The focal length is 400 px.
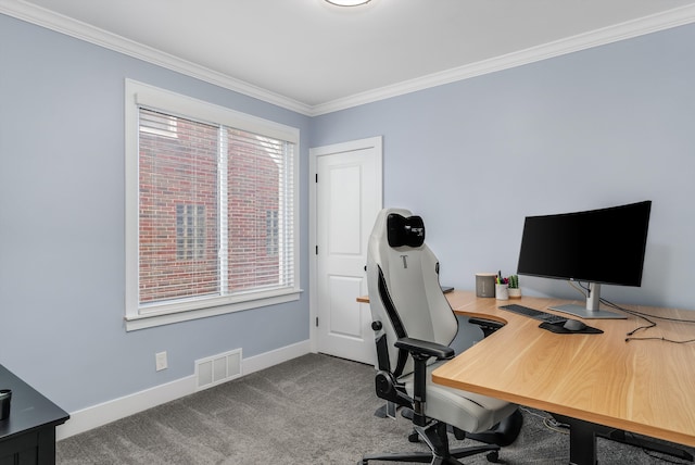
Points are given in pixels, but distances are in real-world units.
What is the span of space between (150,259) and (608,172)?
10.5 feet

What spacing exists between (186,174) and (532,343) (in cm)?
264

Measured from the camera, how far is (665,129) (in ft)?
8.00

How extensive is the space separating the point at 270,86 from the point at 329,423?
109 inches

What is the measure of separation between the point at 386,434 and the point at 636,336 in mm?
1458

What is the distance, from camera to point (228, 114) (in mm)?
3352

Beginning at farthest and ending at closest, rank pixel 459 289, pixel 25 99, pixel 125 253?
pixel 459 289 > pixel 125 253 > pixel 25 99

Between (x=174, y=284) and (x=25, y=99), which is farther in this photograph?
(x=174, y=284)

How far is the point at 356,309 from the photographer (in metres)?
3.85

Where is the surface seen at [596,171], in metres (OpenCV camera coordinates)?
(1.66, -0.41, 2.66)

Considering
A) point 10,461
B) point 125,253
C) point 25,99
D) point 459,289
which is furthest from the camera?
point 459,289

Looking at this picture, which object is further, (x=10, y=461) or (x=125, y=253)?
(x=125, y=253)

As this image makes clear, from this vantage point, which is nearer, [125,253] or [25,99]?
[25,99]

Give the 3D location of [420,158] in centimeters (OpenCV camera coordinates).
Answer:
(63, -64, 344)

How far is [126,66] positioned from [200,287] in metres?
1.68

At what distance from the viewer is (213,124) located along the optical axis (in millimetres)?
3271

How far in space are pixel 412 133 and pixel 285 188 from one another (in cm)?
133

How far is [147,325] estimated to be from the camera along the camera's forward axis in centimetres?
282

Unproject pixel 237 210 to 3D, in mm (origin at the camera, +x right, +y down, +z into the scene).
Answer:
(-954, -193, 3463)

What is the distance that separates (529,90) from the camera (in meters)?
2.92

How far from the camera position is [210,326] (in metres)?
3.22

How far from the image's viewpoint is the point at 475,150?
10.4 ft

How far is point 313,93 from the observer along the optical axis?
12.3 feet
